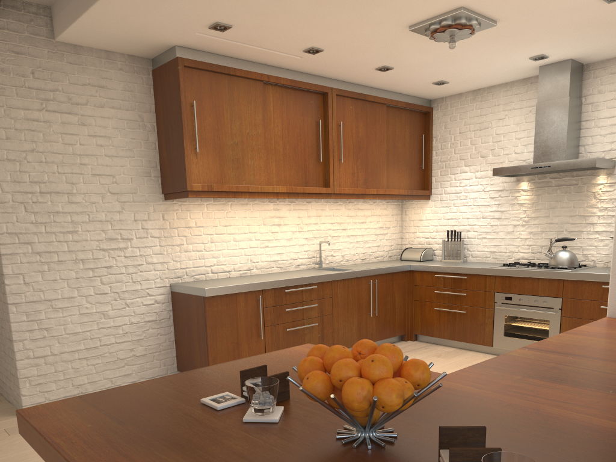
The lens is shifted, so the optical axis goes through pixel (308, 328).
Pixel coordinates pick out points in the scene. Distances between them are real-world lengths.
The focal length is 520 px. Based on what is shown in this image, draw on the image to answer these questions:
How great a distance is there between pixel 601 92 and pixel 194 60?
3.71 m

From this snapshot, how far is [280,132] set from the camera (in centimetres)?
492

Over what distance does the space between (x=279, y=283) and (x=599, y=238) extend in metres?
3.14

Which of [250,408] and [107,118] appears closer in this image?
[250,408]

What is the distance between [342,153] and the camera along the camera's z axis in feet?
17.6

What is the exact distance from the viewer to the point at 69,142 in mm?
4078

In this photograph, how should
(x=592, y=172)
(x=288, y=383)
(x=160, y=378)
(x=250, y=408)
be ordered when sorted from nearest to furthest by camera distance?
1. (x=250, y=408)
2. (x=288, y=383)
3. (x=160, y=378)
4. (x=592, y=172)

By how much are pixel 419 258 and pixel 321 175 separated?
1.79 meters

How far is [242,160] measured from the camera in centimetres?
464

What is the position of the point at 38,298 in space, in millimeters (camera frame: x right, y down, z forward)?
(-2095, -238, 4072)

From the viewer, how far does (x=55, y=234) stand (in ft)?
13.4

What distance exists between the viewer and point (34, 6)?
3.80m

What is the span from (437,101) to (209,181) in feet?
10.7

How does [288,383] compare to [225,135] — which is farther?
[225,135]

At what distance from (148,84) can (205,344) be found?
2244 millimetres

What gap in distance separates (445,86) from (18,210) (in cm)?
438

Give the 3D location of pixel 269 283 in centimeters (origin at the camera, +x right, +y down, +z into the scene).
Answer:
(-35, -41, 476)

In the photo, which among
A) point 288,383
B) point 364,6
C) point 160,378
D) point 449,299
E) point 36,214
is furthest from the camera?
point 449,299

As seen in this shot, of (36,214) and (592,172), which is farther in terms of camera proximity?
(592,172)

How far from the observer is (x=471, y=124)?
233 inches

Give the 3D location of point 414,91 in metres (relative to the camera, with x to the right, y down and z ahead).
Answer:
(1.19, -2.63, 5.82)

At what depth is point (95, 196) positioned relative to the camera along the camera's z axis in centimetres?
425

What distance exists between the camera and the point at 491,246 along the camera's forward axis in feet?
19.5
